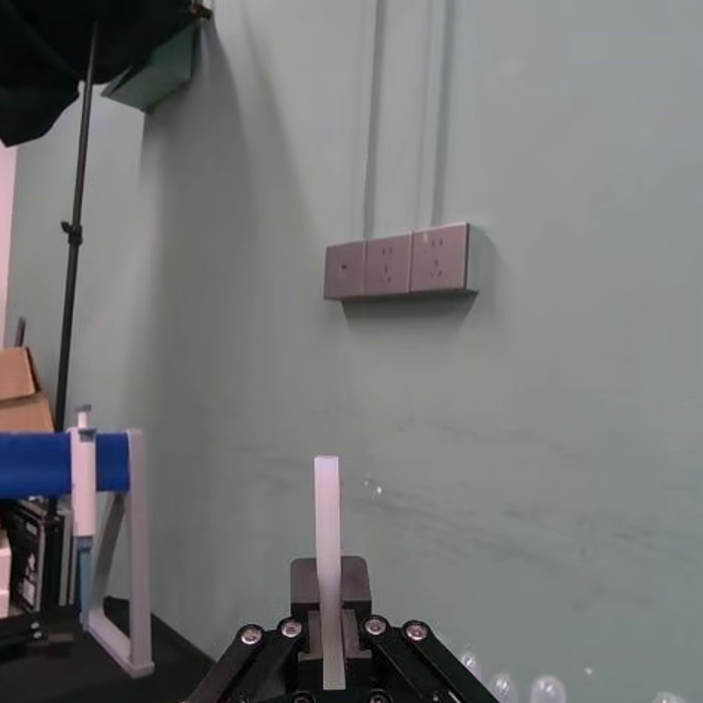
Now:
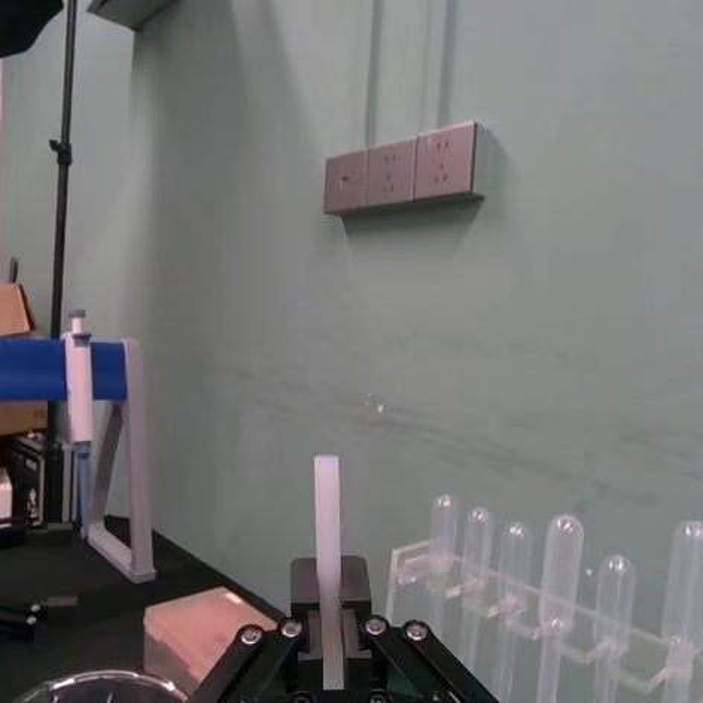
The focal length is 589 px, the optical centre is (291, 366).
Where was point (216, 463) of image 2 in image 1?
[216, 536]
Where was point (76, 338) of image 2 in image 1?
[82, 433]
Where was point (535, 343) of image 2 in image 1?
[529, 436]
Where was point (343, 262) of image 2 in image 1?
[342, 346]
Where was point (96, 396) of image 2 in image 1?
[99, 489]
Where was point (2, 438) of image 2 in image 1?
[3, 501]
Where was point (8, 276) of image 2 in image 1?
[15, 334]
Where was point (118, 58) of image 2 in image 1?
[129, 137]
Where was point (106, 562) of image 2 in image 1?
[104, 652]
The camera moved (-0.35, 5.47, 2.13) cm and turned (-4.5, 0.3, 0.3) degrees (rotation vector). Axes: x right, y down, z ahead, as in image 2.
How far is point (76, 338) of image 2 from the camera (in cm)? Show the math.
In image 1: (82, 433)
Lens distortion: small
Without the rotation = (82, 433) rotated by (4.5, -0.3, -0.3) degrees = (80, 388)
Disparity in y = 388 − 338 = 50 px
Pixels from centre = 388 − 366 = 22 px
Depth = (focal length × move down − pixels from centre × move ahead) / disparity = (589 × 5.47 − 22 × 2.13) / 50 = (3221.83 − 46.86) / 50 = 3174.97 / 50 = 63.5 cm
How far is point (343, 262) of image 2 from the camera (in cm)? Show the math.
In image 1: (342, 346)
Lens distortion: small
Without the rotation = (342, 346) rotated by (4.5, -0.3, -0.3) degrees = (339, 299)
Disparity in y = 299 − 262 = 37 px
Pixels from centre = 299 − 366 = -67 px
Depth = (focal length × move down − pixels from centre × move ahead) / disparity = (589 × 5.47 − (-67) × 2.13) / 37 = (3221.83 − (-142.71)) / 37 = 3364.54 / 37 = 90.9 cm
